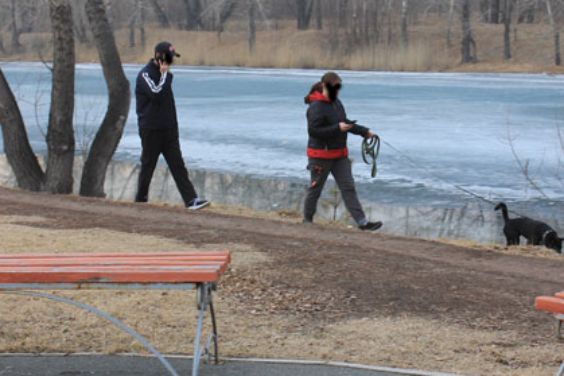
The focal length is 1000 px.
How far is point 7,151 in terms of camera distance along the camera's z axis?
14937 millimetres

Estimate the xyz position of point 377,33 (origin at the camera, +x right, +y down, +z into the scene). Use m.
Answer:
(4.19, -6.79, 43.52)

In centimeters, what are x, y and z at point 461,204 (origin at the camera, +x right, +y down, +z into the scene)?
(258, 23, 1428)

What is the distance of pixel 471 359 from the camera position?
514cm

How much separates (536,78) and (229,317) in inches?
1139

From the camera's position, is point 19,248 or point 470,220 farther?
point 470,220

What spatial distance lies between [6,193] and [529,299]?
28.8 feet

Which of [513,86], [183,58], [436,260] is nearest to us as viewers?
[436,260]

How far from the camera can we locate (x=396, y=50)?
41.3 metres

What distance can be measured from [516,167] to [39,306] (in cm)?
1176

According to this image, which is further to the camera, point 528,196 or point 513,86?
point 513,86

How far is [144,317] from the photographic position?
6.08 meters

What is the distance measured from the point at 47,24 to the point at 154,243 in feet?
175

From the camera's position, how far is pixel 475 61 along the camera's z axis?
40863 mm

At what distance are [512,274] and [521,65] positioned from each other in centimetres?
3218

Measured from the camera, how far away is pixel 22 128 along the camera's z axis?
1495 centimetres

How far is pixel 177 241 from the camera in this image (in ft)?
29.4

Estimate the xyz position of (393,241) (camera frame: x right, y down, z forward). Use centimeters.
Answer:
(107, 51, 948)

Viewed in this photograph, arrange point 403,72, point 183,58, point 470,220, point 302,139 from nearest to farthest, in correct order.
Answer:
point 470,220 < point 302,139 < point 403,72 < point 183,58

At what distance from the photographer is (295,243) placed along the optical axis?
874cm

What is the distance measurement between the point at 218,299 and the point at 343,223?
257 inches

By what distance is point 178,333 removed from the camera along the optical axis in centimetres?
571
